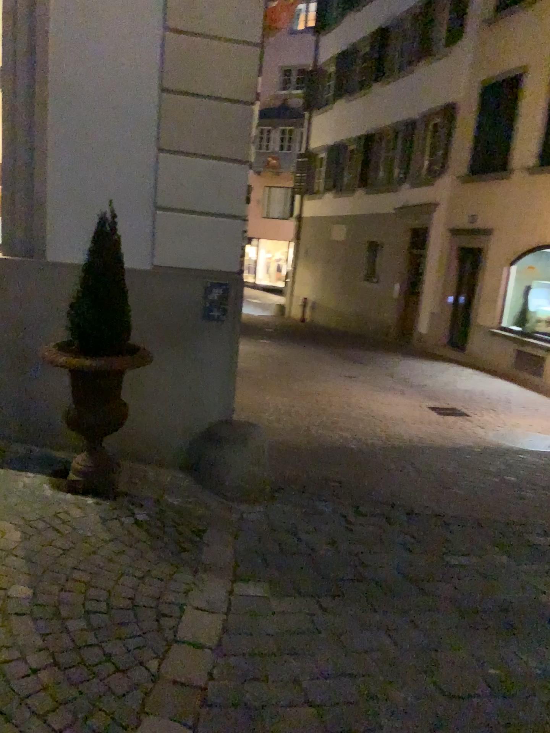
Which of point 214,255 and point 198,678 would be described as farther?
point 214,255

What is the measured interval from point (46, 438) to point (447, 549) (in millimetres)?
2374

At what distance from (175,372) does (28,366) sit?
840 mm

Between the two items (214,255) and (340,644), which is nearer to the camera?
(340,644)

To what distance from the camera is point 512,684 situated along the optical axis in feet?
7.11

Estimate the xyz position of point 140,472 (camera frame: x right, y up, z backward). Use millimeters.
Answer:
(-789, -674, -3600)

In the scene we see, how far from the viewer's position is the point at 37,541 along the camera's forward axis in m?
2.61

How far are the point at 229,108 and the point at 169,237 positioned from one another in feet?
2.66

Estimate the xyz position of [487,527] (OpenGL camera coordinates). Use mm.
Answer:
(1279, -1011, -3656)

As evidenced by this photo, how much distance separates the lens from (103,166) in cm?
341

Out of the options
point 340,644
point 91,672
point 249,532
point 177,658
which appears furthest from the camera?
point 249,532

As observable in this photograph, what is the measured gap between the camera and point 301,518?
3547 millimetres

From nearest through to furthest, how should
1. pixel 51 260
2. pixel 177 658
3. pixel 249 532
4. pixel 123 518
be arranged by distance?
1. pixel 177 658
2. pixel 123 518
3. pixel 249 532
4. pixel 51 260

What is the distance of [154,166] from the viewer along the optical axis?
3.46 meters

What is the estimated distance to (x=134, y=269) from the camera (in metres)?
3.52

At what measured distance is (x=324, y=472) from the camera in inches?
174

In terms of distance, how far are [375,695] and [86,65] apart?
3.27m

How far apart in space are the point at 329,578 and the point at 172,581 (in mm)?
745

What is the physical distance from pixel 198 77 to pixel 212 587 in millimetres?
2672

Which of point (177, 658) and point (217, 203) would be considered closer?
point (177, 658)

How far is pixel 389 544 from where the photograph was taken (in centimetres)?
329

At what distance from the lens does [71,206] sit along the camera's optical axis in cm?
342

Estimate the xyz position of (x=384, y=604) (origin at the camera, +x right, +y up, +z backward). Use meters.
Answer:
(0.47, -1.06, -2.62)
